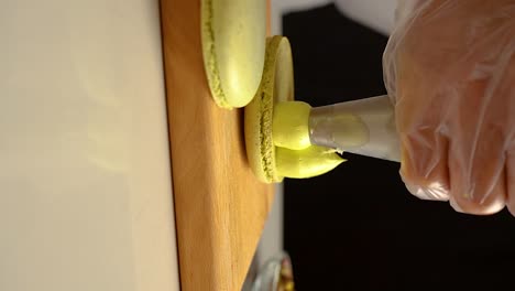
Query: From the camera, how far is the piping bag near (357, 128) in centimetres? No need to be exact.
Result: 23 centimetres
Query: Quick one: depth of the surface at (4, 81) in centimetres? No need to be exact.
Result: 15 centimetres
Query: depth of the macaron near (282, 125)
Answer in centimetres. No need to be exact.
Result: 24 centimetres
Query: Estimate depth: the surface at (172, 53). Answer in centimetres. No need to be exact.
Result: 21 centimetres
Query: Does the surface at (475, 66) lie farther from the camera than the surface at (48, 137)?
Result: yes
